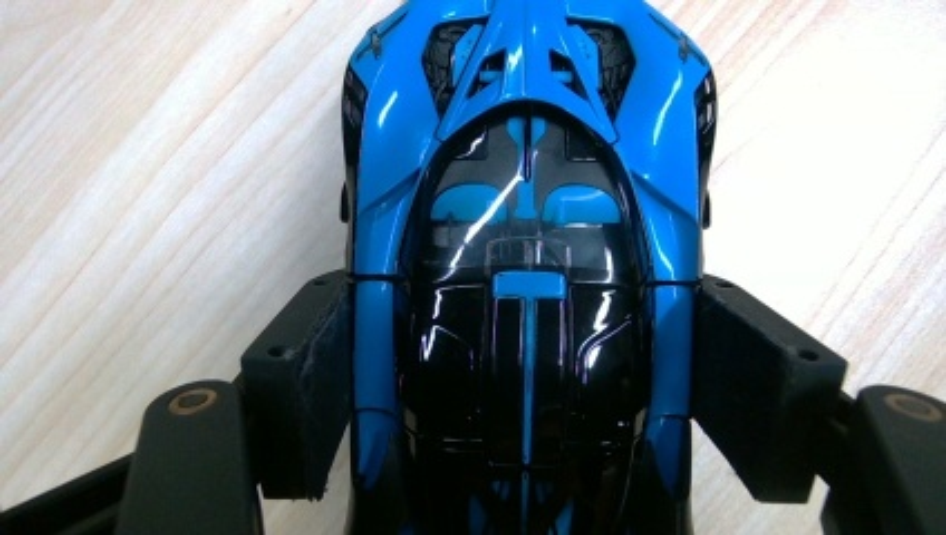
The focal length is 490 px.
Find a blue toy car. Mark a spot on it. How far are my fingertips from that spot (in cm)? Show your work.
Where the fingertips would meet: at (514, 299), depth ≈ 11.4 cm
Blue toy car: at (529, 105), depth ≈ 7.6 cm
Ahead = object depth - fingertip depth = 7.6 - 11.4 = -3.8 cm
Right of the fingertips ≈ -0.1 cm
Down from the fingertips ≈ -3.3 cm
Total distance = sqrt(ahead^2 + right^2 + down^2) = sqrt((-3.8)^2 + (-0.1)^2 + (-3.3)^2) = 5.0 cm
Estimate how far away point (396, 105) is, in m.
0.078
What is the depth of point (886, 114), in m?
0.114
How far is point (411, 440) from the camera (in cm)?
7.6
